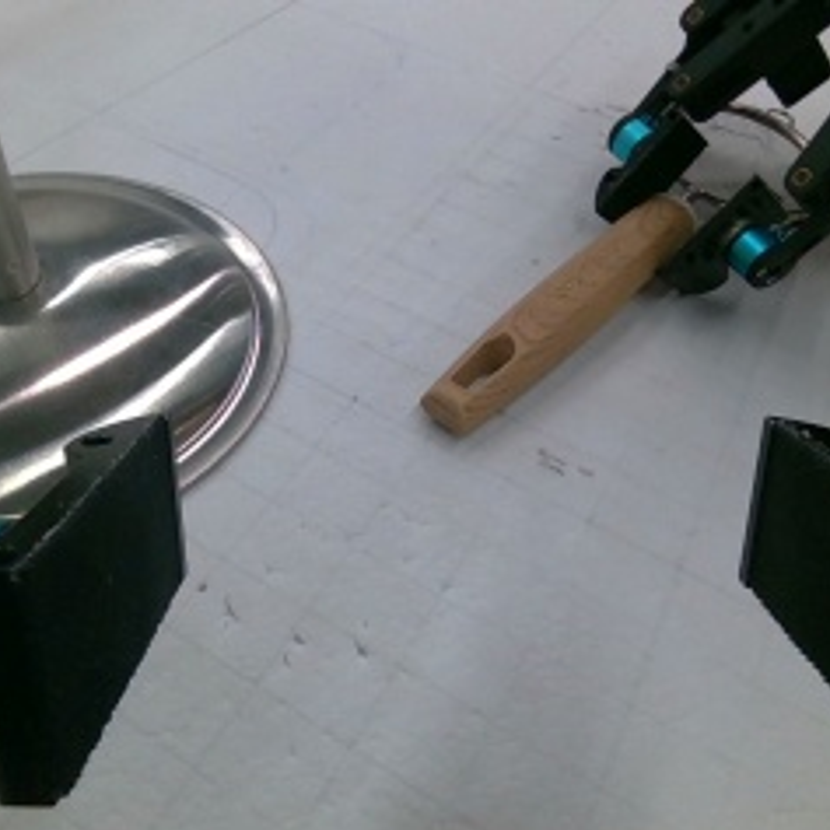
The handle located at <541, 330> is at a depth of twenty-one centimetres.
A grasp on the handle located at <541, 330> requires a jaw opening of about two centimetres.
